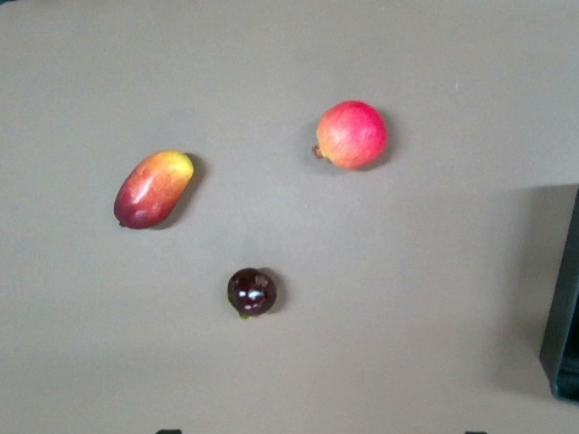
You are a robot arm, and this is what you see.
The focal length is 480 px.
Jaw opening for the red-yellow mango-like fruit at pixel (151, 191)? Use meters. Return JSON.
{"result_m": 0.063}

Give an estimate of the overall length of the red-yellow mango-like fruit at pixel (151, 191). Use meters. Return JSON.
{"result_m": 0.114}

